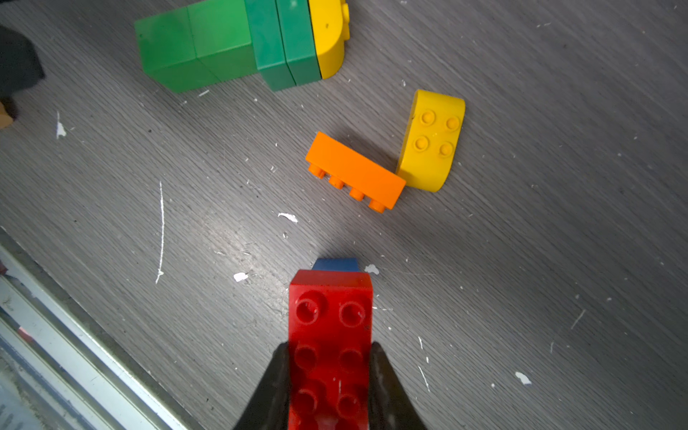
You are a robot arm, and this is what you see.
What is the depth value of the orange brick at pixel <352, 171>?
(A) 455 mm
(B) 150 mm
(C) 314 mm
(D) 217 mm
(B)
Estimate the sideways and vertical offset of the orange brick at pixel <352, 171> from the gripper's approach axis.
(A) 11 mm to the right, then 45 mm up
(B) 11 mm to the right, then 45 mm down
(A)
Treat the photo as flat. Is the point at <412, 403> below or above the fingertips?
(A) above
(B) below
(B)
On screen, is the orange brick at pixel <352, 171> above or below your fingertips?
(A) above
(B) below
(A)
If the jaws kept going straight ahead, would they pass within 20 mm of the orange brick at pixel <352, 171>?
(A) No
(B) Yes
(A)
